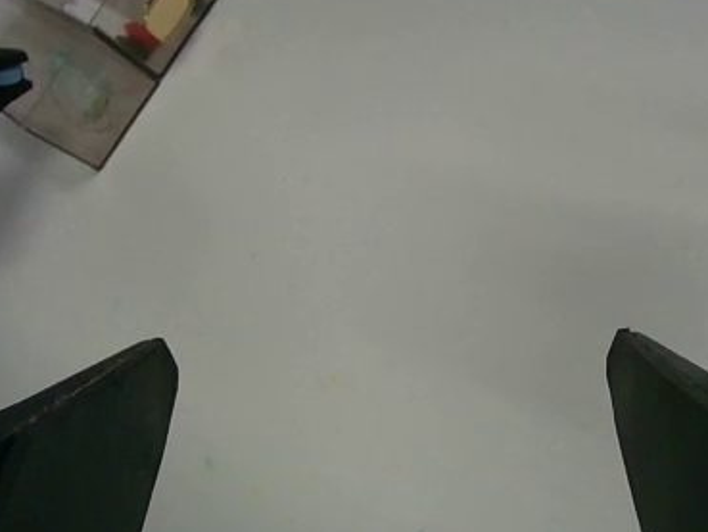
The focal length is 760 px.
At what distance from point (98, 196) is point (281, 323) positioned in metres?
0.19

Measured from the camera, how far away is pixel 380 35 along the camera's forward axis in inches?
18.22

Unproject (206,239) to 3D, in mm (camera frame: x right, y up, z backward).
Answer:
(-89, 16, -473)

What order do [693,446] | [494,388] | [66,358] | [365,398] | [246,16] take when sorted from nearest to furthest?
[693,446] → [494,388] → [365,398] → [66,358] → [246,16]

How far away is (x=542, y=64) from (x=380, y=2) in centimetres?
12.5

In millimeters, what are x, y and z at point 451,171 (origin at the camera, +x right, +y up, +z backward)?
(53, 50, -403)

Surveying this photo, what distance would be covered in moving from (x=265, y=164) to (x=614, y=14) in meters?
0.22

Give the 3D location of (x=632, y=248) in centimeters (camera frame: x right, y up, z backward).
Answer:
(12.8, 0.8, -34.1)

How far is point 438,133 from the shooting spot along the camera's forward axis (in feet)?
1.37

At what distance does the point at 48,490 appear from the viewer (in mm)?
103

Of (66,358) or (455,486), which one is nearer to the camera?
(455,486)

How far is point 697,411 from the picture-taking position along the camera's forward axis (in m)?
0.10

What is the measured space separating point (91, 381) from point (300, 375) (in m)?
0.29

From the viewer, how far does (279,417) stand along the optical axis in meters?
0.40

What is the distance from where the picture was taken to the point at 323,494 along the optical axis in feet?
1.23

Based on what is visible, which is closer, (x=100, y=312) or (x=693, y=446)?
(x=693, y=446)

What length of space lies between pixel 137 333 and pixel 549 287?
25.5 cm

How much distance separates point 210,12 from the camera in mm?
551

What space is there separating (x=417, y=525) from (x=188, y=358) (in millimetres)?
172

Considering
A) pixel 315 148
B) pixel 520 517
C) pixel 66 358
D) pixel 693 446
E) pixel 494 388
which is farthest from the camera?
pixel 66 358

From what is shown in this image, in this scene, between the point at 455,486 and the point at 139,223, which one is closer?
the point at 455,486

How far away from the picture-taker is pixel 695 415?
3.95 inches

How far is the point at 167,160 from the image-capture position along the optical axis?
515 millimetres
